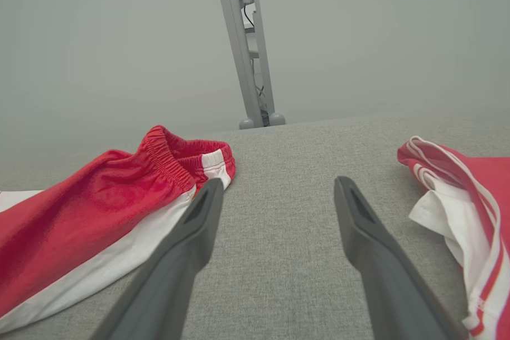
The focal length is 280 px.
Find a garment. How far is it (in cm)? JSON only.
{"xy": [10, 266], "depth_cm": 17.6}
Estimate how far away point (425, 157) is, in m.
0.224
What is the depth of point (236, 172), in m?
0.294
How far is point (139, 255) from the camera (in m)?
0.208
